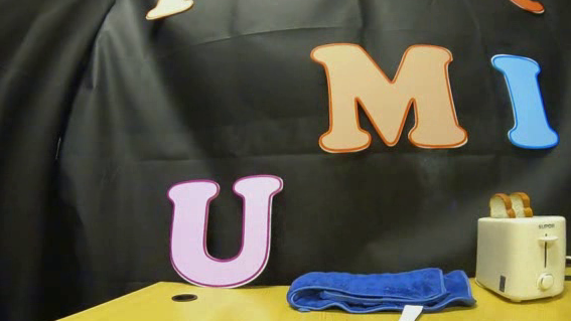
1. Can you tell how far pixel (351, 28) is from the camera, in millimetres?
About 774 millimetres.
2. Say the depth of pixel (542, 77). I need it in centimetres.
Around 65.6 centimetres.
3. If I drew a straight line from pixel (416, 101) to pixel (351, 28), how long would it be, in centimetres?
roughly 27.7 centimetres
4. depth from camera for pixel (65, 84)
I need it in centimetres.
I'd estimate 76.3 centimetres.
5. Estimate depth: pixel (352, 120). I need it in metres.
Its depth is about 0.721 metres.
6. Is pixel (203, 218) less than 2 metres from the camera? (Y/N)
Y
